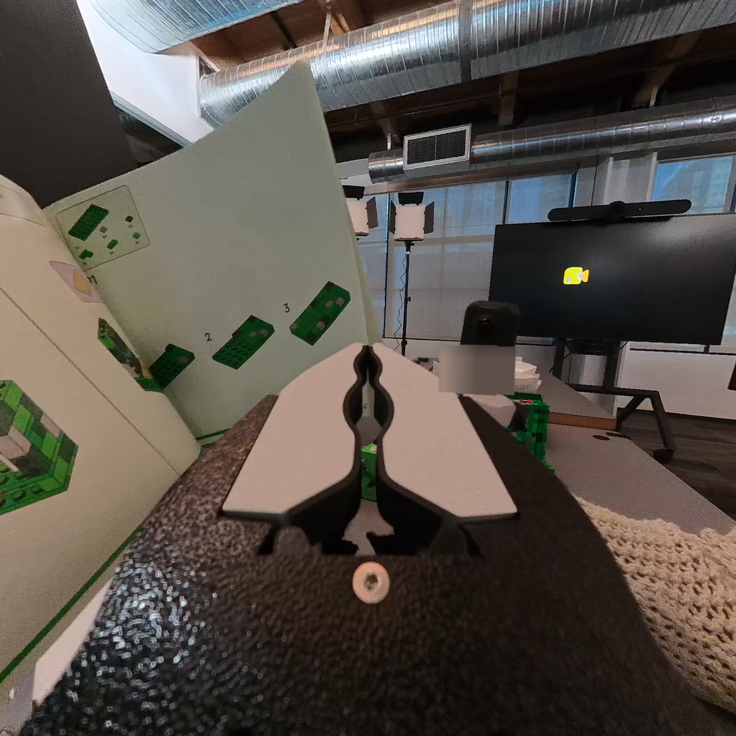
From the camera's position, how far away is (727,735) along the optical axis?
8.31 inches

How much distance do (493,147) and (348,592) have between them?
13.207 feet

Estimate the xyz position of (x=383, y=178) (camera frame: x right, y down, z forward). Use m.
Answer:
(0.180, -2.198, 3.587)

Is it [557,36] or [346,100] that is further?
[346,100]

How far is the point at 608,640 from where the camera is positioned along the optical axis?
46 mm

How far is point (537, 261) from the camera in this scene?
2.644m

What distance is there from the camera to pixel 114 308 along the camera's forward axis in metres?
0.196

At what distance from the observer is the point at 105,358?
15.4 centimetres

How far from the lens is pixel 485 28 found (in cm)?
186.2

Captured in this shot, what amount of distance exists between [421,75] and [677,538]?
289.4 cm

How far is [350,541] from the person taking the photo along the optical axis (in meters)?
0.384

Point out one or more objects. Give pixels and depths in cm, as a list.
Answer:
- pale green page (239, 258): 17.6 cm
- partly built green block model (535, 430): 51.4 cm

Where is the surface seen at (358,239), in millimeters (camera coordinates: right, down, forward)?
(-129, -1838, 4413)

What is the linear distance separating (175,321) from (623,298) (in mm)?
3195

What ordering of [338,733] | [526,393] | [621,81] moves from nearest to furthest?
[338,733] < [526,393] < [621,81]

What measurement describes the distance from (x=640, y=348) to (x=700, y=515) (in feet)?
13.103

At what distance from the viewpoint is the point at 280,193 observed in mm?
164
